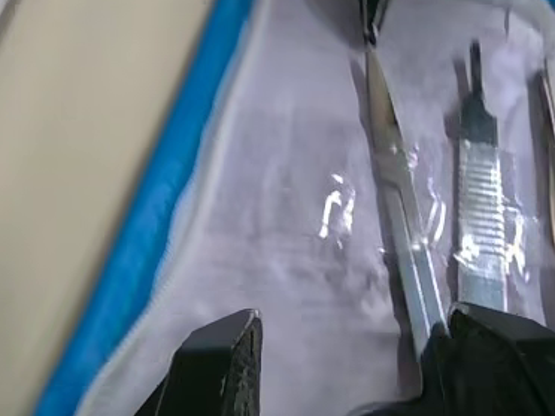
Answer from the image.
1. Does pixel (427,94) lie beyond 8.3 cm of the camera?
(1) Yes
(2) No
1
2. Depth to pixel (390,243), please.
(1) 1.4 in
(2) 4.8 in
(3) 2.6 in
2
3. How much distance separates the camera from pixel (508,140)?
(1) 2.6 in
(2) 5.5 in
2
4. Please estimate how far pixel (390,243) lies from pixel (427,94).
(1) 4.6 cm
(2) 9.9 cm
1
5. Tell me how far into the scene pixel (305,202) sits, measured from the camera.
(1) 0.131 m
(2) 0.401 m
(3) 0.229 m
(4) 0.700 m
1
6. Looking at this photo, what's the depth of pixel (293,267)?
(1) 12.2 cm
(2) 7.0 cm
1
